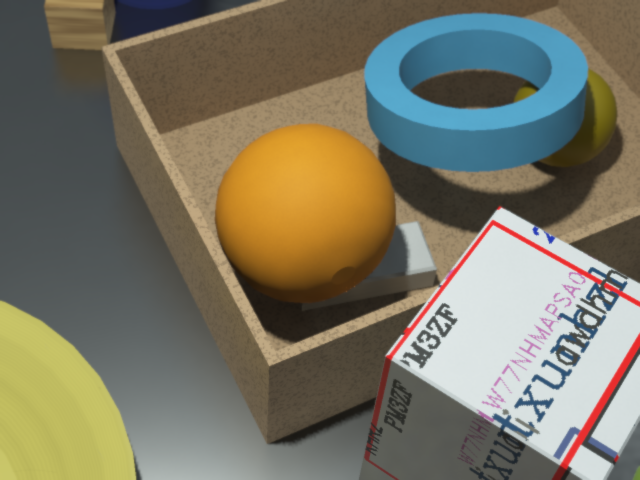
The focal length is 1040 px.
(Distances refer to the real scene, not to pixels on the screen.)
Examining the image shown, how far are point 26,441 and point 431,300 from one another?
0.812ft

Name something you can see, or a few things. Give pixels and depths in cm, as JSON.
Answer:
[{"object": "block", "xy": [80, 23], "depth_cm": 60.9}]

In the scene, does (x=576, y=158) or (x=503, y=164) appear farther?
(x=576, y=158)

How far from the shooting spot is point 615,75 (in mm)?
634

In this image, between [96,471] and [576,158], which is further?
[576,158]

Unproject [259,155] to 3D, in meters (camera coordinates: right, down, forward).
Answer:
(-0.027, -0.037, 0.457)

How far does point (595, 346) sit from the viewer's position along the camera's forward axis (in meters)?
0.294

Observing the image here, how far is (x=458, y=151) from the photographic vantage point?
1.607 ft

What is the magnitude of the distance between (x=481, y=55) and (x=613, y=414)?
315 mm

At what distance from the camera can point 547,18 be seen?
0.660m

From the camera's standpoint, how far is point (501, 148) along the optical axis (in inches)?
19.18

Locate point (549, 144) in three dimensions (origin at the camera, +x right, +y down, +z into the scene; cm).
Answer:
(10.9, -4.6, 49.6)

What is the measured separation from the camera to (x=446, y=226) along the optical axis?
0.559 meters

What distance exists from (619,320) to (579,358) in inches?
0.73

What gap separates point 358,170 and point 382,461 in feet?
0.508

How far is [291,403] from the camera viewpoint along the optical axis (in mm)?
461

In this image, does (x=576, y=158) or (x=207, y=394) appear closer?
(x=207, y=394)

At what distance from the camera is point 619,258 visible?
509mm
